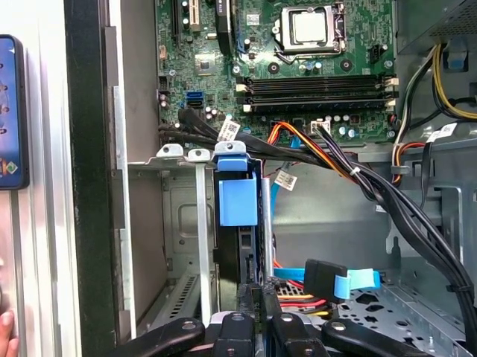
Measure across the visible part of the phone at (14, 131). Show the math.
True size ≈ 16.4 cm
Endpoints: (14, 37), (14, 190)
Apparent size = 190 - 37 = 153 px
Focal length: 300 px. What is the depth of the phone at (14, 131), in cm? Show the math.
Depth = focal length × true size / apparent size = 300 × 16.4 / 153 = 32.2 cm
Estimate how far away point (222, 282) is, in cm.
17.3
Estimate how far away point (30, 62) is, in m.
0.324
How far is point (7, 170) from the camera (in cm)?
31.8
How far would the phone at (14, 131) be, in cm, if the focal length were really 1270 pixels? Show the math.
Depth = focal length × true size / apparent size = 1270 × 16.4 / 153 = 136.1 cm
